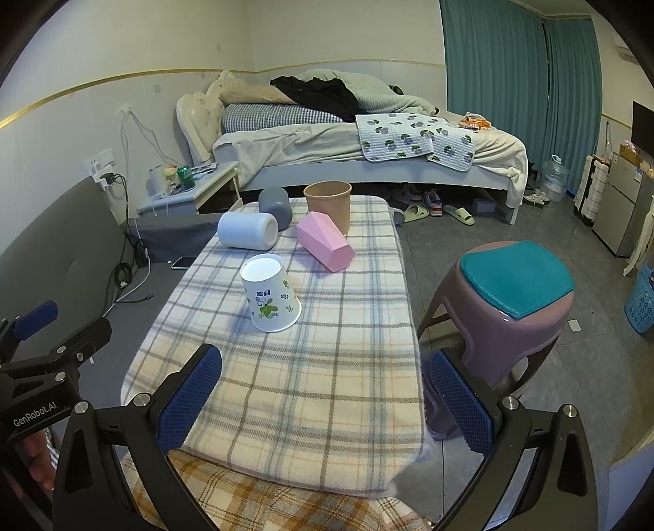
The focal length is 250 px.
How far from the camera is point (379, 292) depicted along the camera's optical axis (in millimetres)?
351

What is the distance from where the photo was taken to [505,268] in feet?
1.378

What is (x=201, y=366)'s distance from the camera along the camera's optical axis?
84 millimetres

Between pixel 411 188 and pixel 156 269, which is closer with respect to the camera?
pixel 156 269

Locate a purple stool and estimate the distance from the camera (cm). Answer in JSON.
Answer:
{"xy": [500, 338], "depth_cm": 35.3}

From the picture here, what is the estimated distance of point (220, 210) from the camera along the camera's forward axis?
1301mm

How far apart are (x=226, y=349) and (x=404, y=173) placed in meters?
1.310

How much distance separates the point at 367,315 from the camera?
323mm

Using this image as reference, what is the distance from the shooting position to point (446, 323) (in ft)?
2.917

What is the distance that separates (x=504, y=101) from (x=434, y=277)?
271.5cm

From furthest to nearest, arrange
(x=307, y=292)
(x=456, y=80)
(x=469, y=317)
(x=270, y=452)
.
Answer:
(x=456, y=80)
(x=469, y=317)
(x=307, y=292)
(x=270, y=452)

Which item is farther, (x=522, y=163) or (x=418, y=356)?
(x=522, y=163)

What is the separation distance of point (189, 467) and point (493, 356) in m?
0.495

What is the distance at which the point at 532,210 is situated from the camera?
1.549 m

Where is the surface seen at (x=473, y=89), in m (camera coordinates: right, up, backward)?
(1.652, 2.085, -1.896)

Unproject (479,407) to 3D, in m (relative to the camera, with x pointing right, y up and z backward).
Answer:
(0.049, -0.043, -0.062)

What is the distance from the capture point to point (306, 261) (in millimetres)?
423

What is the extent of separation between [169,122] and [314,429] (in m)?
1.619
